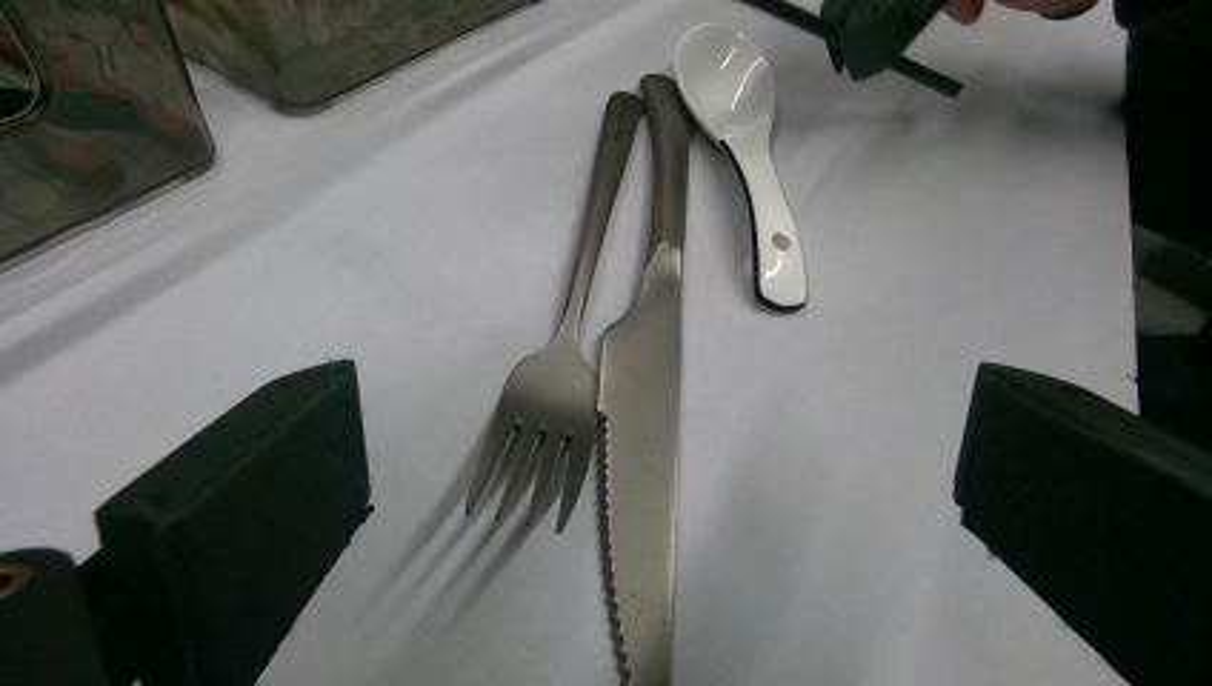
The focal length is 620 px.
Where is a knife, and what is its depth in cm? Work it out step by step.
Location: (641, 338)
Edges: (602, 378), (679, 381)
Size in the image = √((679 − 602)² + (381 − 378)²) = 77 px
True size ≈ 2.0 cm
Distance = focal length × true size ÷ size in the image = 620 × 2.0 ÷ 77 = 16.1 cm
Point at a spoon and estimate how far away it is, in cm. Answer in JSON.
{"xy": [724, 81], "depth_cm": 23.5}
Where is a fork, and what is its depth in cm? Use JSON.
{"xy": [541, 435], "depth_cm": 14.6}
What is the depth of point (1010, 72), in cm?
32.3
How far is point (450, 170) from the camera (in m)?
0.201
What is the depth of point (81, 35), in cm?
14.2
